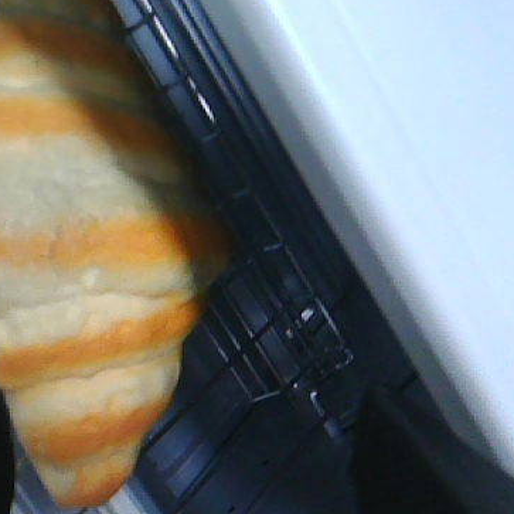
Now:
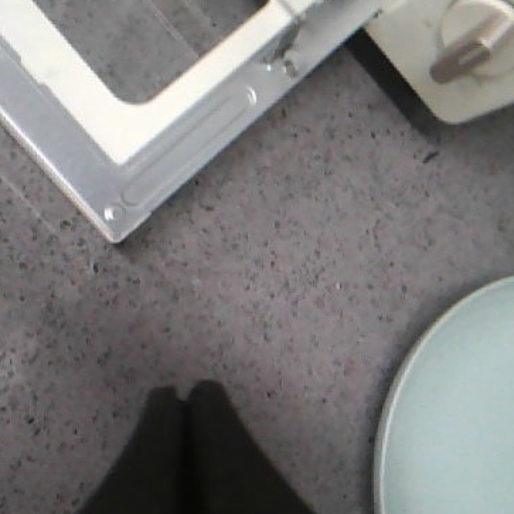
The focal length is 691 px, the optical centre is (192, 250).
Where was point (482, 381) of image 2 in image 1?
out of view
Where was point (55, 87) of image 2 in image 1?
out of view
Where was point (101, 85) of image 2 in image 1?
out of view
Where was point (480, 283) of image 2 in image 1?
out of view
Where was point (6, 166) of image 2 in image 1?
out of view
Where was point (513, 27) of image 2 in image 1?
out of view
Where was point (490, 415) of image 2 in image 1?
out of view
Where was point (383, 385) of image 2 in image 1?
out of view
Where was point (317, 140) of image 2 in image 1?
out of view
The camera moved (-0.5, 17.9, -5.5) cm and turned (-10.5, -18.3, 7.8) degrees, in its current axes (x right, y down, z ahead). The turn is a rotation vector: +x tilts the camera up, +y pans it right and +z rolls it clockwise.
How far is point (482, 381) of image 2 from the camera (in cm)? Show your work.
Match in image 1: out of view, so can't triangulate
Estimated depth ~ 34.8 cm
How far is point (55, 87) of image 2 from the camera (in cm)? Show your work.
Match in image 1: out of view, so can't triangulate
Estimated depth ~ 26.5 cm
